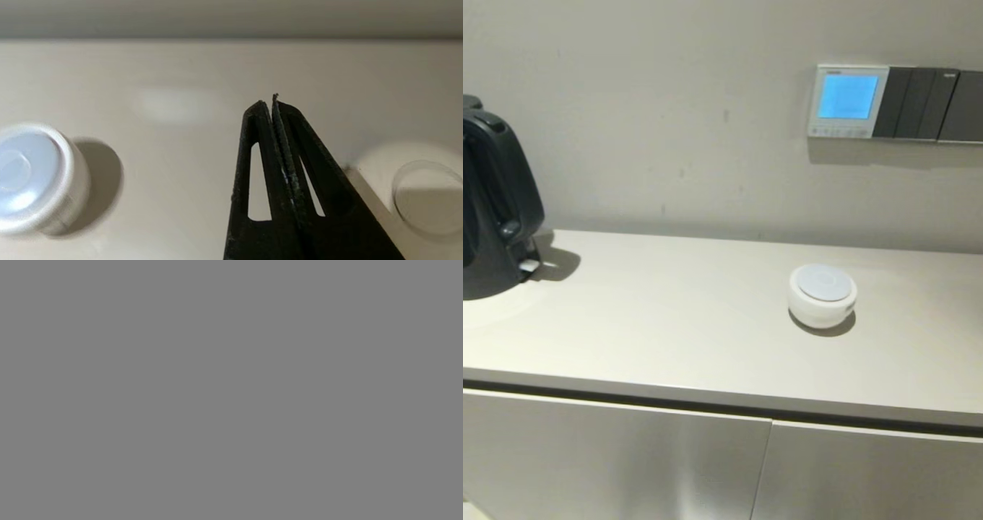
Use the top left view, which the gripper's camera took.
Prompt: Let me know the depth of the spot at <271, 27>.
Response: 14.5 in.

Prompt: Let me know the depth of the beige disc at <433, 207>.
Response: 8.4 in.

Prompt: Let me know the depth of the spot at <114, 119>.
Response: 11.9 in.

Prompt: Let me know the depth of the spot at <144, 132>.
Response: 11.6 in.

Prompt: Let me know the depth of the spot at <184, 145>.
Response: 11.2 in.

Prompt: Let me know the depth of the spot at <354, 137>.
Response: 10.9 in.

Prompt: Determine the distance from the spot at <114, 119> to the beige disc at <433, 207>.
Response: 9.8 in.

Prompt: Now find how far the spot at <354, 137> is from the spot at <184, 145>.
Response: 5.4 in.

